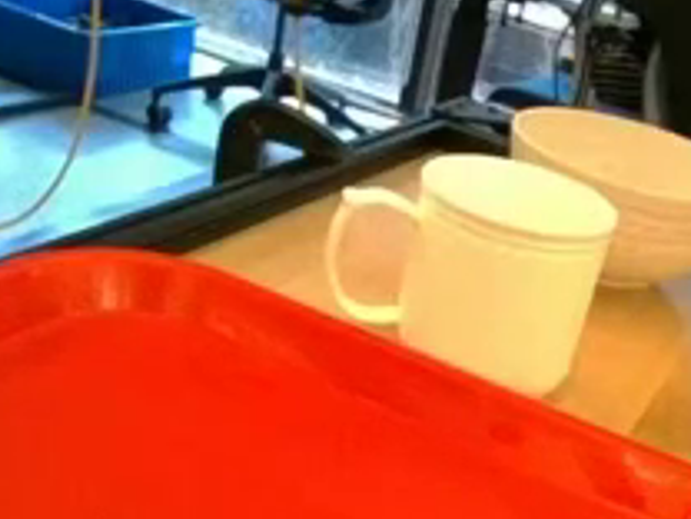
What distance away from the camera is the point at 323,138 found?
70.2cm

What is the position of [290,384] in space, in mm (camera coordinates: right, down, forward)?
(-22, 53, 465)

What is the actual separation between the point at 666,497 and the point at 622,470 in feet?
0.067

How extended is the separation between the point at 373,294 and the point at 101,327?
146 mm

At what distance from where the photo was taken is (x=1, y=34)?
3.460 m

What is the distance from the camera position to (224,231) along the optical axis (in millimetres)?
605

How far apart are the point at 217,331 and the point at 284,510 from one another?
125 mm

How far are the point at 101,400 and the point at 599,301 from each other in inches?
12.15

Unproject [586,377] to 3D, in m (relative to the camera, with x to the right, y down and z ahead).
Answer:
(0.120, 0.058, 0.525)

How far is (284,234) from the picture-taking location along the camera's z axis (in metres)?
0.619

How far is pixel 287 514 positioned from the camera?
0.383 meters

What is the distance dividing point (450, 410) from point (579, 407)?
0.083 meters

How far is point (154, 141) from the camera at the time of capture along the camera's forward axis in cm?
337.9

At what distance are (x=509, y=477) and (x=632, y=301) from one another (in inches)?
9.52

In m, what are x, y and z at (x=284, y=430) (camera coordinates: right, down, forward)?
(-0.023, 0.068, 0.433)

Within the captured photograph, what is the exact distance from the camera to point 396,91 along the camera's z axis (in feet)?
11.504

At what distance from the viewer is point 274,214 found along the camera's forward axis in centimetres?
64.5

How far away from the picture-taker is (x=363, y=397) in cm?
46.3
